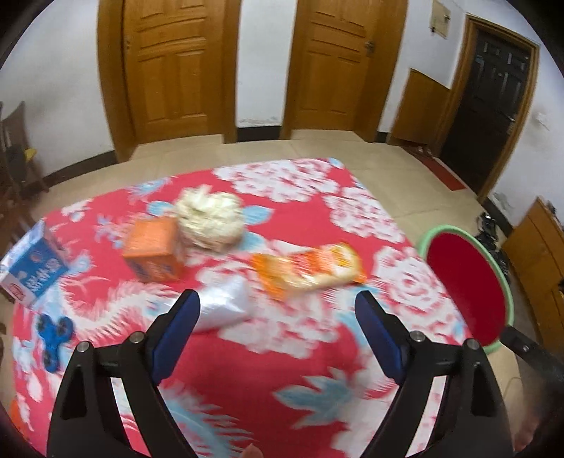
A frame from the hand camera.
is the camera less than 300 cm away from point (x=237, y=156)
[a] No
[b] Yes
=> [b] Yes
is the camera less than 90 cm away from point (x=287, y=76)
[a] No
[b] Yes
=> [a] No
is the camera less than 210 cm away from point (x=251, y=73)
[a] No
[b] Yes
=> [b] Yes
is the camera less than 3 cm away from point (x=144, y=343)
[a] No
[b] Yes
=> [a] No
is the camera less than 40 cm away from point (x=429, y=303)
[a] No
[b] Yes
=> [b] Yes
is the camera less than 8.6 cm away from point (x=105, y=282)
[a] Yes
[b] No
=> [b] No
